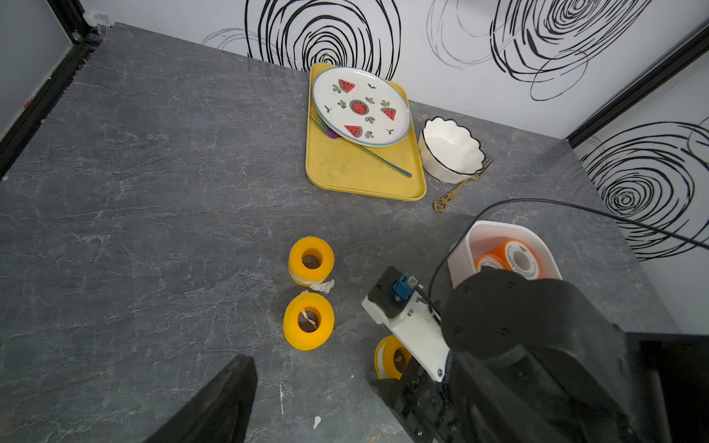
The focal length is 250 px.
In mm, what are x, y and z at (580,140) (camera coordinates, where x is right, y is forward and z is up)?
(683, 740, 236)

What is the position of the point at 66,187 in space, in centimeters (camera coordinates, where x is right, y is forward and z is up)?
(-34.5, 29.8, 4.1)

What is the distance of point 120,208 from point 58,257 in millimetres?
72

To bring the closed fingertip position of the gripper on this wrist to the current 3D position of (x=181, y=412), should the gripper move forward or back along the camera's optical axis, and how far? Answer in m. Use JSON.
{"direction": "back", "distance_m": 0.030}

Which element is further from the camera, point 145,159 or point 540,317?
point 145,159

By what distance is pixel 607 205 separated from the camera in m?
0.68

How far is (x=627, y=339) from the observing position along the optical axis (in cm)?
14.7

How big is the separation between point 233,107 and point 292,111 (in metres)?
0.10

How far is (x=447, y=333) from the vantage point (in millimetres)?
153

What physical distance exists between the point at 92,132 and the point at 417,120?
56.2 centimetres

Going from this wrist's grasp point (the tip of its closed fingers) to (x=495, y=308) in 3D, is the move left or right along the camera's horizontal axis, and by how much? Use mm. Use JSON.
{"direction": "right", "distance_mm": 81}

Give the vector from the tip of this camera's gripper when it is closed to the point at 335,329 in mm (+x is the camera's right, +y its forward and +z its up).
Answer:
(-22, 218, -75)

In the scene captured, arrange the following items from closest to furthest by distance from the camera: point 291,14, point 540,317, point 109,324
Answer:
point 540,317 → point 109,324 → point 291,14

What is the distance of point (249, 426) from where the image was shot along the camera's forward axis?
250 mm

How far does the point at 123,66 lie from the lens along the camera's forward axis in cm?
39.8

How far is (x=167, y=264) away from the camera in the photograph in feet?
0.96

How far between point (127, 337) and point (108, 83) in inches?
14.24

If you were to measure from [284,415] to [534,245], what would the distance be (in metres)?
0.43

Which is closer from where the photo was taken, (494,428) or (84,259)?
(494,428)

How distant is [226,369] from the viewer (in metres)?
0.08

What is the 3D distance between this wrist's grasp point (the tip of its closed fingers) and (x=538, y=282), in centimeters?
10.7

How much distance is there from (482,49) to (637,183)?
1.695ft

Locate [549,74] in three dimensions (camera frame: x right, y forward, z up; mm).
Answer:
(477, 597, 339)

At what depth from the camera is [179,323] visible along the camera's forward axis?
0.889 ft

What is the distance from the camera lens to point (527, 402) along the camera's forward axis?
12.6 centimetres

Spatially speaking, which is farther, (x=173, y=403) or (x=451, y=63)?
(x=451, y=63)

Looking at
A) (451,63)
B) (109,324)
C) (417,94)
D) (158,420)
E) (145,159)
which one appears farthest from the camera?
(417,94)
